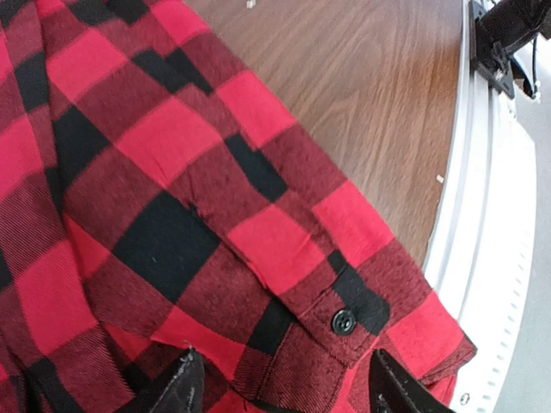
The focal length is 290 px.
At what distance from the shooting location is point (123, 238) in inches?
4.37

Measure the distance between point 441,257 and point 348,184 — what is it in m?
0.083

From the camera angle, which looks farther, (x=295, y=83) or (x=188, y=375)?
(x=295, y=83)

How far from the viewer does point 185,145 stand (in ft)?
0.412

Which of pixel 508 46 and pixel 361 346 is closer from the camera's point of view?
pixel 361 346

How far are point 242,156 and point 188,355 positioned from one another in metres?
0.089

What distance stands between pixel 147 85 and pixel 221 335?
0.411ft

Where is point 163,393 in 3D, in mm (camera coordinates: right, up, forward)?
(-32, -47, 62)

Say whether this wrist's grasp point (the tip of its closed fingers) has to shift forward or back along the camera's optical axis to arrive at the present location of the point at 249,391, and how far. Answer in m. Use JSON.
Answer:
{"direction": "forward", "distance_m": 0.018}

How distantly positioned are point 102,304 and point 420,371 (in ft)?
0.532

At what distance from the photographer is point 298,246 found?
128 mm

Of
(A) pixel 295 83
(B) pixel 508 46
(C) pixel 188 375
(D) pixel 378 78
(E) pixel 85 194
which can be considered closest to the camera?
(C) pixel 188 375

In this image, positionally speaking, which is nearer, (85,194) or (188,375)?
(188,375)

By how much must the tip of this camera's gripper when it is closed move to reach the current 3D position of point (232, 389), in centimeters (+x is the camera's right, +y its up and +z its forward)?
(-2.3, -2.4, 1.8)

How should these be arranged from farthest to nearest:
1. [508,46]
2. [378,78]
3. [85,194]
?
1. [508,46]
2. [378,78]
3. [85,194]

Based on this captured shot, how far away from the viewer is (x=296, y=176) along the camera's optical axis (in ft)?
0.451

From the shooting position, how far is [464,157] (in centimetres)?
19.1

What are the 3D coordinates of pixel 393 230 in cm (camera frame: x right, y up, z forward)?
(6.3, -0.9, 15.8)

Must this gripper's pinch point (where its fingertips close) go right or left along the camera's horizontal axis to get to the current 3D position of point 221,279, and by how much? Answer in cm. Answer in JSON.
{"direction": "left", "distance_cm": 2.7}

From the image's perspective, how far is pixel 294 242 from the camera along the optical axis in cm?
12.8

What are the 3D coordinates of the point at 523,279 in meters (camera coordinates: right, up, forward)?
(0.207, -0.055, 0.185)

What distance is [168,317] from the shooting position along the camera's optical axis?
11.0 cm

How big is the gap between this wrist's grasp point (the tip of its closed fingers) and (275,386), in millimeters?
31

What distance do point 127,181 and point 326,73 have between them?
13.5 cm

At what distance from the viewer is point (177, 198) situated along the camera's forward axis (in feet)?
0.397

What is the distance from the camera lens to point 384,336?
5.13 inches

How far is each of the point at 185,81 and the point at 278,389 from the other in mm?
155
